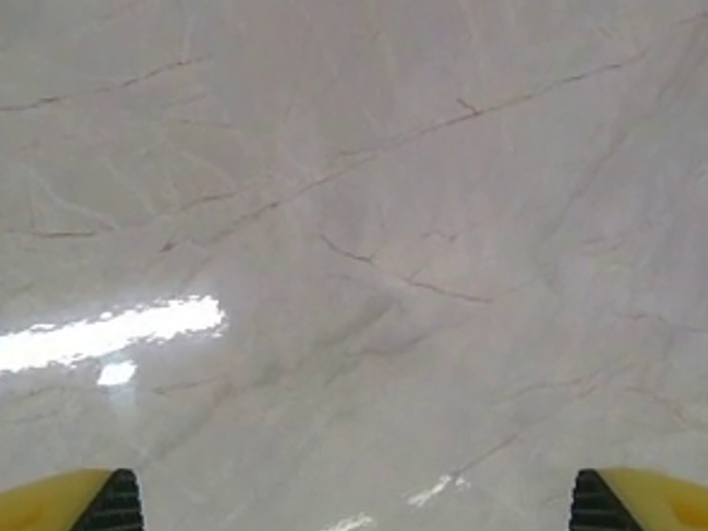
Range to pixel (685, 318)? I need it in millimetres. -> 304 mm
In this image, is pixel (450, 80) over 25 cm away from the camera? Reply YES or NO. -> NO
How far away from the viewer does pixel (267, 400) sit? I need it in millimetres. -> 197 mm
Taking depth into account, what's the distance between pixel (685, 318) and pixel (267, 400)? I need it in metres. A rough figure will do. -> 0.16 m
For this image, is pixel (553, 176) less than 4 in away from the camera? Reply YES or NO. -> NO
